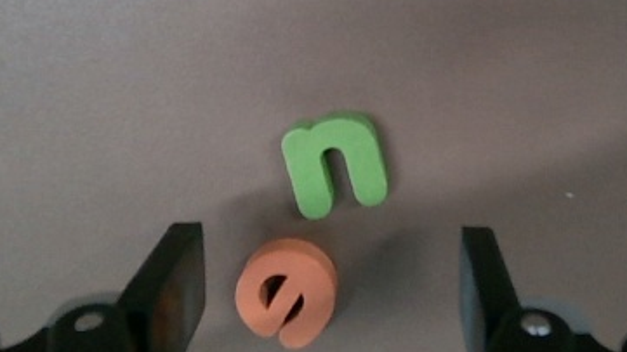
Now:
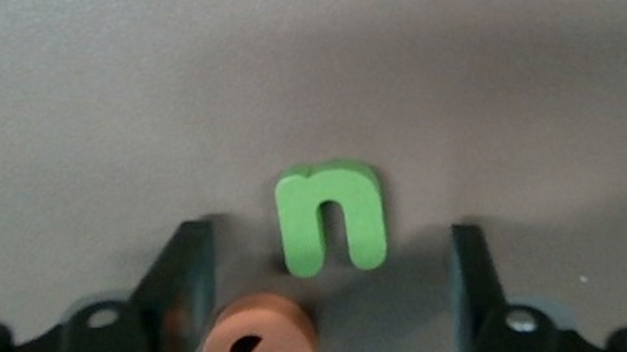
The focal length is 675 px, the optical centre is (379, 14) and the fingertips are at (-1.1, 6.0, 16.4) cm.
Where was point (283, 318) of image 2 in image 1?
[304, 257]
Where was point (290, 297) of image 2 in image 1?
[307, 237]
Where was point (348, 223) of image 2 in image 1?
[350, 167]
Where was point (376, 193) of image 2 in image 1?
[372, 138]
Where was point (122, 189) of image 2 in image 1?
[146, 160]
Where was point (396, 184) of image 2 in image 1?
[391, 128]
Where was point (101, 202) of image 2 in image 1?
[129, 173]
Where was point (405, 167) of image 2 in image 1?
[397, 112]
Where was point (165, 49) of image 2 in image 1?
[169, 30]
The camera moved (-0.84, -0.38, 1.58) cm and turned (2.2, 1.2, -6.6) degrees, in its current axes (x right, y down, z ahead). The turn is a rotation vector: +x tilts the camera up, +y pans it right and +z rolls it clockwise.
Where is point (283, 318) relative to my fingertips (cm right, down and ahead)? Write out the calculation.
Match in image 1: (304, 257)
Lens distortion: small
Without the rotation = (304, 257) rotated by (-2.2, -1.2, 6.6) degrees = (259, 276)
Shift in y = 276 − 318 = -42 px
Pixels from centre = 276 − 14 = 262 px
Depth = (focal length × move down − pixels from centre × move ahead) / shift = (675 × (-0.38) − 262 × 1.58) / (-42) = (-256.5 − 413.96) / (-42) = -670.46 / (-42) = 16.0 cm
Right of the camera = (x − centre x) × depth / focal length = (283 − 379) × 16.0 / 675 = -2.3 cm
Down from the camera = (y − centre y) × depth / focal length = (318 − 14) × 16.0 / 675 = 7.2 cm
Offset = (right, down, depth) − fingertips = (-2.3, 7.2, 16.0) − (-1.1, 6.0, 16.4) = (-1.2, 1.2, -0.4) cm
Between the fingers? maybe
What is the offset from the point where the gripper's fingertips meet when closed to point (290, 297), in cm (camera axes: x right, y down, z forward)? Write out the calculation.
Match in image 1: (307, 237)
Lens distortion: small
Without the rotation = (307, 237) rotated by (-2.2, -1.2, 6.6) degrees = (265, 256)
Shift in y = 256 − 297 = -41 px
Pixels from centre = 256 − 14 = 242 px
Depth = (focal length × move down − pixels from centre × move ahead) / shift = (675 × (-0.38) − 242 × 1.58) / (-41) = (-256.5 − 382.36) / (-41) = -638.86 / (-41) = 15.6 cm
Right of the camera = (x − centre x) × depth / focal length = (290 − 379) × 15.6 / 675 = -2.1 cm
Down from the camera = (y − centre y) × depth / focal length = (297 − 14) × 15.6 / 675 = 6.5 cm
Offset = (right, down, depth) − fingertips = (-2.1, 6.5, 15.6) − (-1.1, 6.0, 16.4) = (-1.0, 0.5, -0.8) cm
Between the fingers? yes
